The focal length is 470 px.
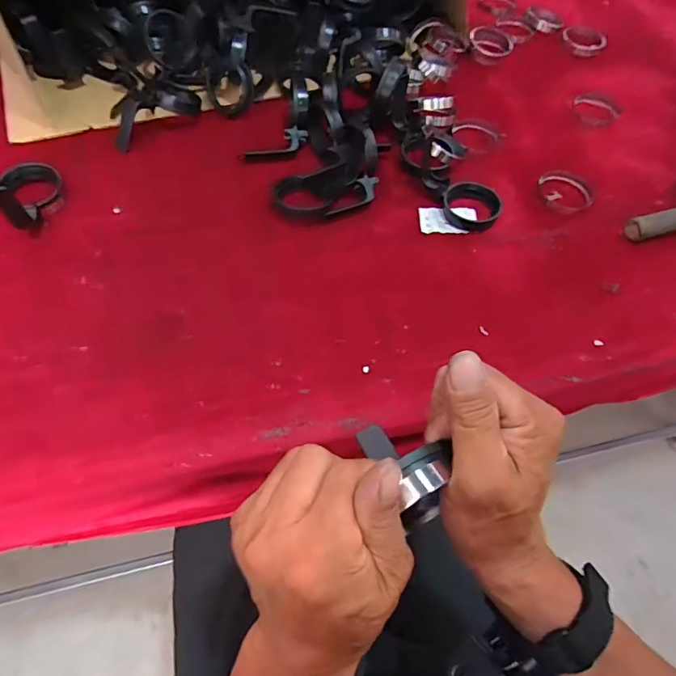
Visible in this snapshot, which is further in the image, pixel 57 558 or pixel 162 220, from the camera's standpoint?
pixel 57 558

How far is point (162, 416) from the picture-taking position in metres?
0.435

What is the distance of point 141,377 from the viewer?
0.444 m

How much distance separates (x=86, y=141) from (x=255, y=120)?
0.710ft

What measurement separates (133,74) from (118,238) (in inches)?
10.55

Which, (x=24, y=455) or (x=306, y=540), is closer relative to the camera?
(x=306, y=540)

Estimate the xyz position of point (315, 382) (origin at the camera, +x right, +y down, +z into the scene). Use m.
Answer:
(-0.022, 0.043, 0.463)

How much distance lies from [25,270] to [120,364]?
0.531 feet

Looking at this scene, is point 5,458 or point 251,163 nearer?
point 5,458

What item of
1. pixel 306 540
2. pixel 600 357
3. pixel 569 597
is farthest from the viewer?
pixel 600 357

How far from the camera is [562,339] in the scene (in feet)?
1.654

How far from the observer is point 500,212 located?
577mm

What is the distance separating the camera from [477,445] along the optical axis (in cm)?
23.3

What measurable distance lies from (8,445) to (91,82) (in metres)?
0.512

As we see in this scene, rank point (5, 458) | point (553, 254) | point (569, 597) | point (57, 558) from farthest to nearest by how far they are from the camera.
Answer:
point (57, 558)
point (553, 254)
point (5, 458)
point (569, 597)

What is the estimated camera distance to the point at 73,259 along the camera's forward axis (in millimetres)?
505

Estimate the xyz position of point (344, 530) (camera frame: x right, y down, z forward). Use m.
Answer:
(0.003, 0.087, 0.214)

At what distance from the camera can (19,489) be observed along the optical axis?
401 millimetres

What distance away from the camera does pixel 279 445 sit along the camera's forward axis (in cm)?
43.1

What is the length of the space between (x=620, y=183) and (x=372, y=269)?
0.364 meters

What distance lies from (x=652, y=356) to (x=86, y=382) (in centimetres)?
55.9

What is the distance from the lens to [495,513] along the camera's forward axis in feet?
0.755

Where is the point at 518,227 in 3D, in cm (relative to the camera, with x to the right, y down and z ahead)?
(22.0, -13.4, 57.3)
